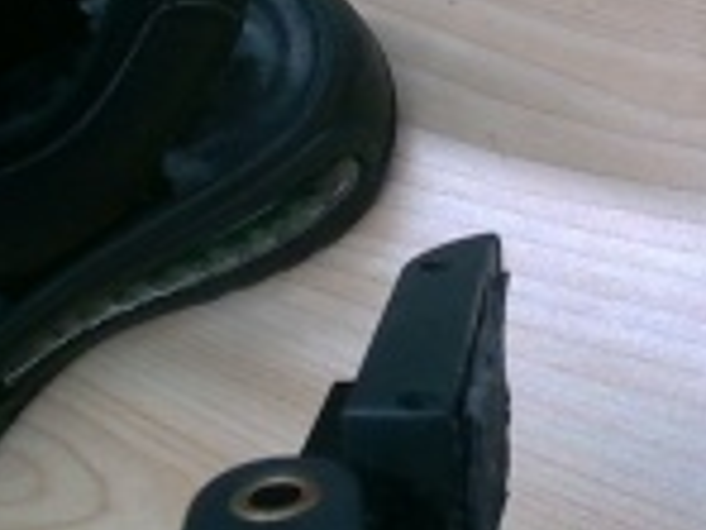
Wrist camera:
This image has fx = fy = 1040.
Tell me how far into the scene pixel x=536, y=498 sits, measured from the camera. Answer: 19.4 centimeters or so.
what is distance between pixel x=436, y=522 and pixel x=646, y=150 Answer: Roughly 16.5 centimeters.
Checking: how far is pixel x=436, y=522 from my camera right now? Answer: I'd estimate 7.6 centimeters.
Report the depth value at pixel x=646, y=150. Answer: Close to 22.3 centimeters.
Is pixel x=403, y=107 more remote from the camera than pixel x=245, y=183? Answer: Yes
